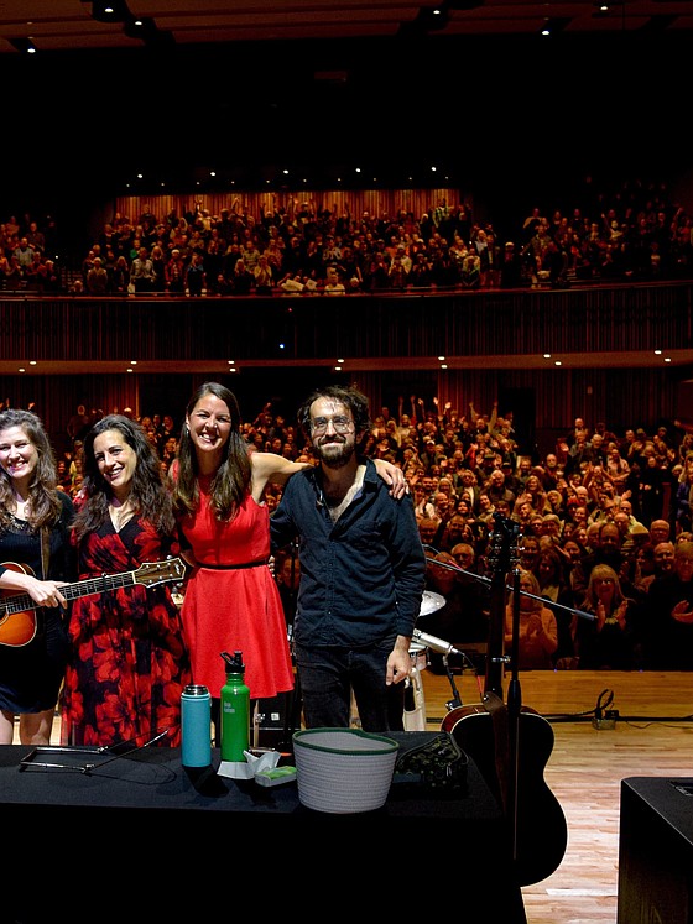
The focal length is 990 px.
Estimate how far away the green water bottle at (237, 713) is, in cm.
229.1
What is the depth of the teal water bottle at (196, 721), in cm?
228.3
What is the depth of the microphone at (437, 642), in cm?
399.0
